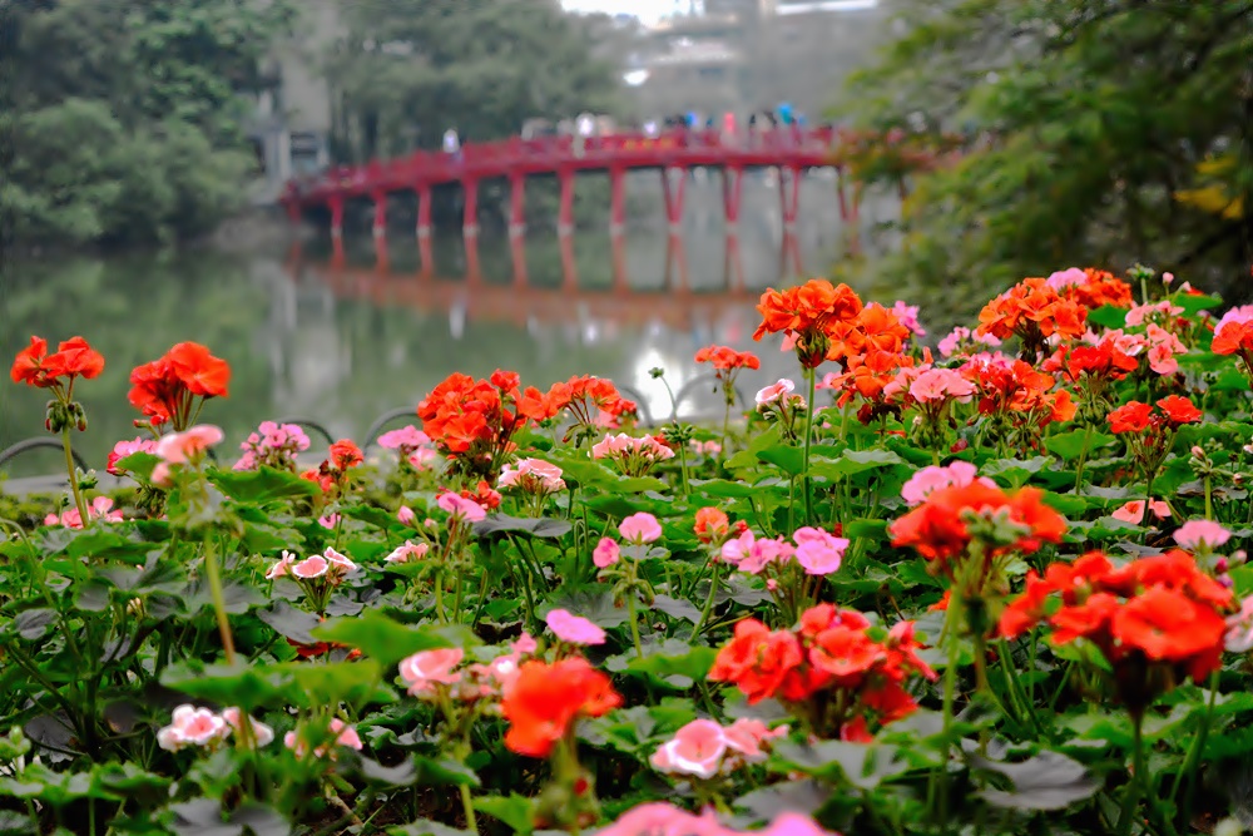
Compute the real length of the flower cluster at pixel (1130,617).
119 millimetres

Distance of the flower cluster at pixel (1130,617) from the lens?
1025 millimetres

